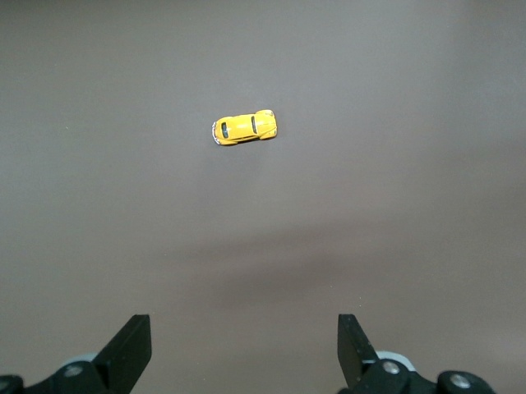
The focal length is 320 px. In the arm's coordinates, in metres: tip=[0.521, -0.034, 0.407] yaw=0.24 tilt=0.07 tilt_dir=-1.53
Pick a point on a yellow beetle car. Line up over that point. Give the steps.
Yellow beetle car: pixel (245, 128)
Going straight down, the gripper lands at: (263, 199)
Offset right in the image ≈ -0.026 m
Offset up in the image ≈ 0.125 m
Image right, in the arm's axes = (cos(yaw), sin(yaw)) = (cos(0.24), sin(0.24)) = (0.971, 0.238)
Image up, in the arm's axes = (-sin(yaw), cos(yaw)) = (-0.238, 0.971)
Move = offset right × image right + offset up × image up = -0.026 × (0.971, 0.238) + 0.125 × (-0.238, 0.971) = (-0.055, 0.115) m
Goal = tip + move = (0.521, -0.034) + (-0.055, 0.115) = (0.466, 0.081) m
Length of the move = √((-0.055)² + 0.115²) = 0.127 m
Lined up before the move (within 0.02 m)? 0.127 ≥ 0.02, so no
